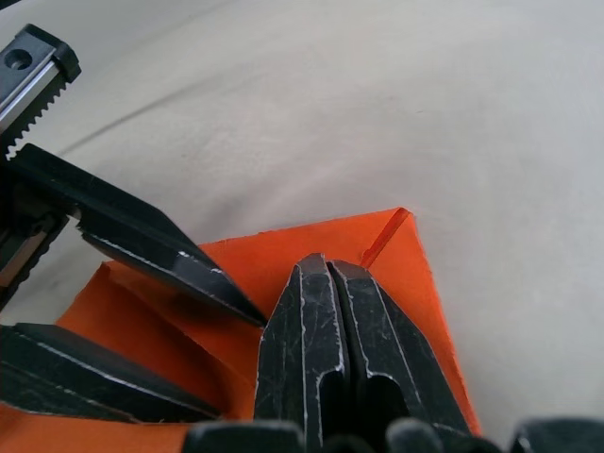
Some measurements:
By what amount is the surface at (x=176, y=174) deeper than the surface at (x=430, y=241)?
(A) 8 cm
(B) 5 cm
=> B
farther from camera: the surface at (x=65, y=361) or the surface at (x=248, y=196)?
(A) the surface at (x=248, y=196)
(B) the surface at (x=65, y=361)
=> A
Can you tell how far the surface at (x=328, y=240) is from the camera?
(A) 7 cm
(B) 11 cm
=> B
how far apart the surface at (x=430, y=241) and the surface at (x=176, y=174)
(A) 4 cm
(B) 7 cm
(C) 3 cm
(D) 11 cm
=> D
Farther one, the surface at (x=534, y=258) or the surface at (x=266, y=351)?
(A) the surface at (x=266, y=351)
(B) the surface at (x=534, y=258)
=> B
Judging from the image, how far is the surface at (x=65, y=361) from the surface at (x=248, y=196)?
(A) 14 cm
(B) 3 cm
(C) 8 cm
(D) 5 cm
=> C
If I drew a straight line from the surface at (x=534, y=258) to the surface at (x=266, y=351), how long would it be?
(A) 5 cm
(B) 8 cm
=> B
